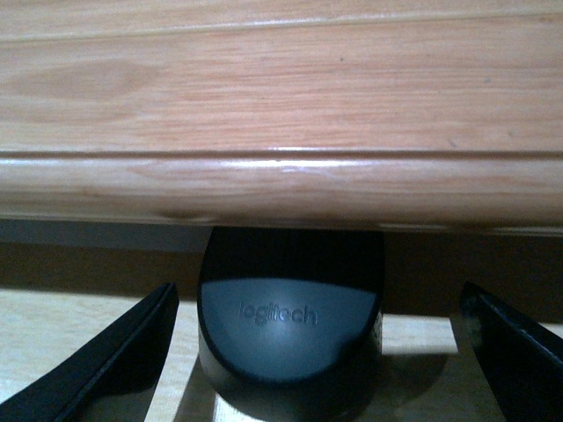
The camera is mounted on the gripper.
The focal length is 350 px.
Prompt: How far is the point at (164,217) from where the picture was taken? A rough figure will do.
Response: 7 cm

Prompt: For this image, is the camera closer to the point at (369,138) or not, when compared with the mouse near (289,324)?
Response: yes

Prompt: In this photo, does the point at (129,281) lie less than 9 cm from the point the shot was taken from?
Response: no

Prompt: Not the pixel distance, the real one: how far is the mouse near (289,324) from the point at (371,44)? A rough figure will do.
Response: 7 cm

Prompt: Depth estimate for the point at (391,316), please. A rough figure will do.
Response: 12 cm

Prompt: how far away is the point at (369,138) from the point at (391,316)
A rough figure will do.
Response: 8 cm

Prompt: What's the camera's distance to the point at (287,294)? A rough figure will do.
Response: 10 cm

